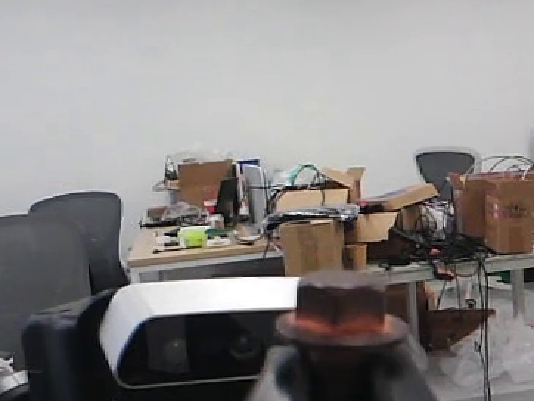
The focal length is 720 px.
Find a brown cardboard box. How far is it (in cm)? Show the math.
Location: (310, 243)
Opposite edges: (282, 250), (343, 245)
Span in the image = √((343 - 282)² + (250 - 245)²) = 61 px
Actual span ≈ 18.3 cm
Depth = focal length · actual span / span in the image = 720 · 18.3 / 61 = 216.0 cm
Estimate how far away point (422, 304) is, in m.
2.684
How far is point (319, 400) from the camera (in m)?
0.103
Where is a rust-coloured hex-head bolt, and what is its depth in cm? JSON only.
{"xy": [340, 305], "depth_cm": 10.6}
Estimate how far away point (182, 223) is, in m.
3.290
